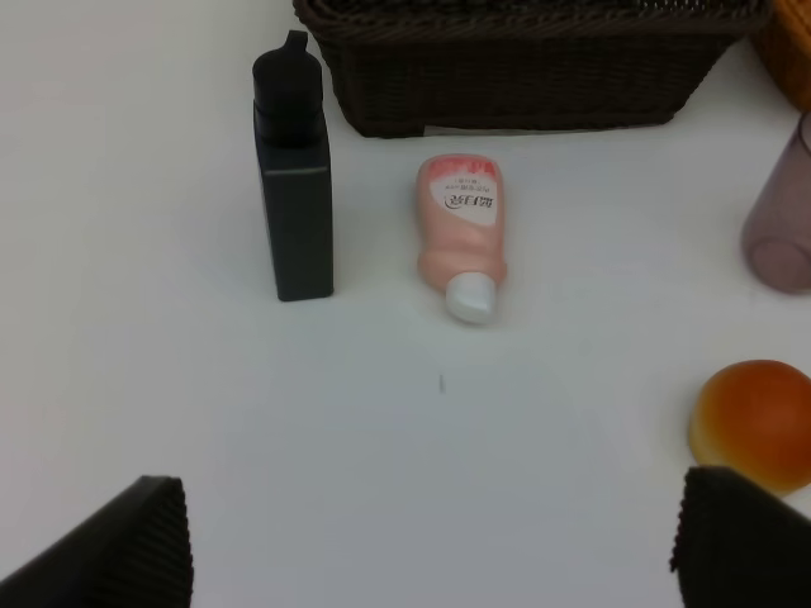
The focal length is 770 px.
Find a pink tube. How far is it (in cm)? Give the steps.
Pixel: (464, 234)
Endpoints: (422, 240), (503, 238)
Apparent size = √((503 − 422)² + (240 − 238)²) = 81 px
Real size ≈ 4.8 cm
Depth = focal length × real size / apparent size = 770 × 4.8 / 81 = 45.6 cm
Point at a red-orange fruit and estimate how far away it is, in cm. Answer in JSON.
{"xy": [753, 404], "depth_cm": 36.6}
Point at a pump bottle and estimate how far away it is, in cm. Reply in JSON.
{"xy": [293, 189], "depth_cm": 37.4}
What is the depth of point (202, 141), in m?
0.516
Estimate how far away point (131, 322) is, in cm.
43.1
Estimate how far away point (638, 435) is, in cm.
41.3
